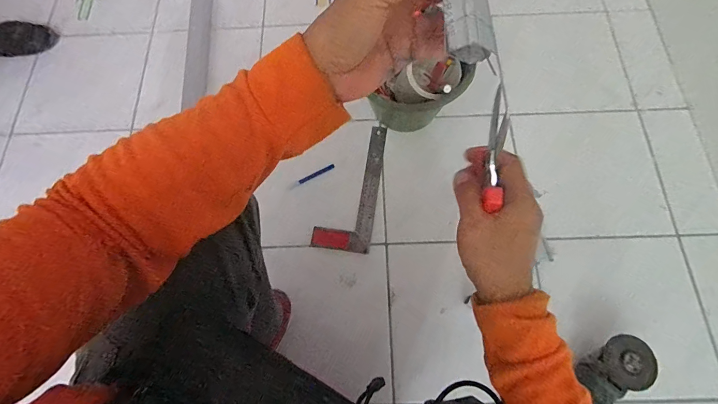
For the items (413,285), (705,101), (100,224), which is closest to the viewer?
(100,224)

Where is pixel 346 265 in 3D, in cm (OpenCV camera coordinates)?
(-2.5, 12.9, 74.3)

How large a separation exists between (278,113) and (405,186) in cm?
55.9

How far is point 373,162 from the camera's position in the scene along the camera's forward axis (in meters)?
0.821

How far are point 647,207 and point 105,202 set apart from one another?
93.5 cm

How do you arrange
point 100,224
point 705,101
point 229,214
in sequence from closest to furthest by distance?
point 100,224 < point 229,214 < point 705,101

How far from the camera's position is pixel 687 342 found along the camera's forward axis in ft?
2.188

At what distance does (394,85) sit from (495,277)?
1.919 feet

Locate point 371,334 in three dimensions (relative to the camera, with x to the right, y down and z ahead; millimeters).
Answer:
(24, 253, 696)

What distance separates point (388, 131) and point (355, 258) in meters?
0.310

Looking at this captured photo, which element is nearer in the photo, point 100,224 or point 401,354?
point 100,224

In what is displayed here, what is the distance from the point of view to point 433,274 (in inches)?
29.40

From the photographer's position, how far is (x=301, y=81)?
278 mm

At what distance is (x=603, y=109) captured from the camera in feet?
2.755

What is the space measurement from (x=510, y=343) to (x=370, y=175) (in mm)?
547

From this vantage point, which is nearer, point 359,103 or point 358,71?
point 358,71

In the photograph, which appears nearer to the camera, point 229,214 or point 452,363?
point 229,214

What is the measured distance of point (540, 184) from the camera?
0.792 m

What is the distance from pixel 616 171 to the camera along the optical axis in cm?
78.6

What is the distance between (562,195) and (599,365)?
335 millimetres

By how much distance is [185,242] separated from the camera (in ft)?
0.997

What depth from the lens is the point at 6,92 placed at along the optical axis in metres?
0.905

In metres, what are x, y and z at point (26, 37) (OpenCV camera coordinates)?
(-0.885, -0.437, 0.968)
